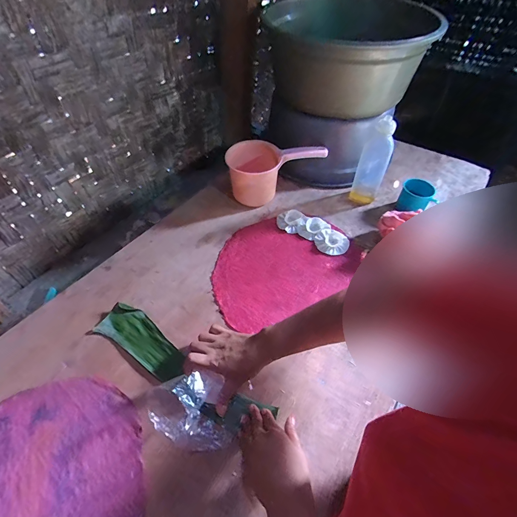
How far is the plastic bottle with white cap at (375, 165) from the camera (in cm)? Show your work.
Endpoints: (389, 114), (358, 205)
Real span ≈ 23.7 cm
Span in the image = sqrt((389 - 358)^2 + (205 - 114)^2) = 96 px
Focal length ≈ 310 px
Distance = focal length * real span / span in the image = 310 * 23.7 / 96 = 76.5 cm
